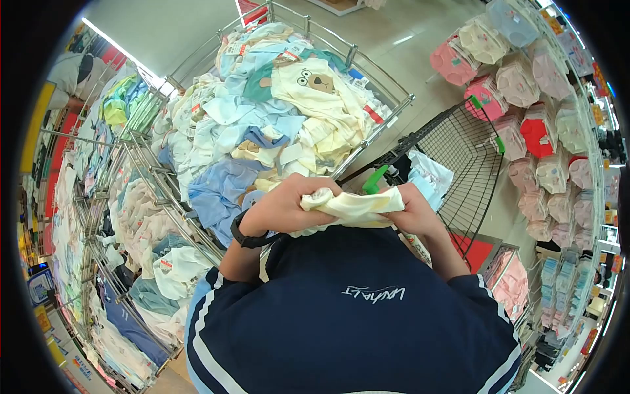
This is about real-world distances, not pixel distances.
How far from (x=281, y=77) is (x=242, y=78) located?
0.132 metres

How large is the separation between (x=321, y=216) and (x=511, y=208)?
9.451ft

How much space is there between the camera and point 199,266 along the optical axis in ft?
1.785

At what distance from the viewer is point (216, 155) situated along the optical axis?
552 mm

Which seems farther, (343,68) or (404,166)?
(404,166)

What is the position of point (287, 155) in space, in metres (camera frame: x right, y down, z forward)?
(-0.116, -0.171, 0.590)

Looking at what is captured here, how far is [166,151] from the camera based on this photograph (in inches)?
21.25

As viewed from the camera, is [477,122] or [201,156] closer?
[201,156]

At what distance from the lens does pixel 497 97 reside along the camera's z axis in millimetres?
920

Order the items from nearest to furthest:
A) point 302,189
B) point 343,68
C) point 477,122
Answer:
point 302,189 < point 343,68 < point 477,122

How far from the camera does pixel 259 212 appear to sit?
262 millimetres

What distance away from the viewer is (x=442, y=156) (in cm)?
104.6

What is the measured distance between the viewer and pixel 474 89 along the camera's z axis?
3.305ft

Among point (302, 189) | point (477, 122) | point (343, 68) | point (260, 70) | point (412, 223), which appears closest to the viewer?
point (302, 189)

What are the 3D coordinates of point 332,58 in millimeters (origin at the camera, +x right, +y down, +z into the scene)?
(25, -571, 594)

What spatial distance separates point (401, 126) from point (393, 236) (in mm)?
1456

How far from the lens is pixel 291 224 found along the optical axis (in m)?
0.257

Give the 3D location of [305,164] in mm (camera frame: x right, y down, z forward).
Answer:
(-61, -143, 607)

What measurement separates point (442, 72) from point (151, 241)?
2.120 metres

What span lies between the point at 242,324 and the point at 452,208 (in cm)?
106.6

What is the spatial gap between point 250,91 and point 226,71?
0.172 m

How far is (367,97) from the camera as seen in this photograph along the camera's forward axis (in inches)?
25.14

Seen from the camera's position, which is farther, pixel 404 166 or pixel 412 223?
pixel 404 166
